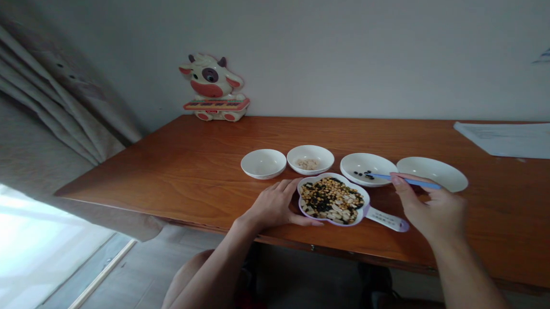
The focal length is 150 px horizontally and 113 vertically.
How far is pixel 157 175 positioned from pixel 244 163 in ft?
0.928

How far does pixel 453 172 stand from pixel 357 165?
0.599 ft

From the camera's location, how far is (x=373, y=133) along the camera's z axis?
533 millimetres

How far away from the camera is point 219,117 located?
69.6 cm

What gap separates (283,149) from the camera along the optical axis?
50.3 cm

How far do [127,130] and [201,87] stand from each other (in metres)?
0.398

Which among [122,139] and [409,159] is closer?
[409,159]

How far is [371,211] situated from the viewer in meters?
0.269

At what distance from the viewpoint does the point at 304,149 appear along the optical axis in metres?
0.413

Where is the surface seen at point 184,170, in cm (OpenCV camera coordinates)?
(-27.9, 6.8, 46.3)

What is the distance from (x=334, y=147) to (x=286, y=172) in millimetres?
207

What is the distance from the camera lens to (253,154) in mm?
414

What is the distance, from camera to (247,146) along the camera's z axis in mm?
537

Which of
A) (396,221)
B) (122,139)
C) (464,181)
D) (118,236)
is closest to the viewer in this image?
(396,221)

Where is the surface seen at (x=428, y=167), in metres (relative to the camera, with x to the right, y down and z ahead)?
(0.354, 0.039, 0.336)

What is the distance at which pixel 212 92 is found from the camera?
62.0 centimetres

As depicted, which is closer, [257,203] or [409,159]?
[257,203]

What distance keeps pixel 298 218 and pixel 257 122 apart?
21.74 inches

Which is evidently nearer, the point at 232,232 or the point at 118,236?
the point at 232,232

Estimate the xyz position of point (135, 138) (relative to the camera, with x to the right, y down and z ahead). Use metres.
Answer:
(-0.595, -0.088, 0.642)

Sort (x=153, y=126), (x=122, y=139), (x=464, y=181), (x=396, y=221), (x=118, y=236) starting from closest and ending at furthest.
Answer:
1. (x=396, y=221)
2. (x=464, y=181)
3. (x=122, y=139)
4. (x=153, y=126)
5. (x=118, y=236)

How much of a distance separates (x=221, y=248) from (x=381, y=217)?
11.36 inches

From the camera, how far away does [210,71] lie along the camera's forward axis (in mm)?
547
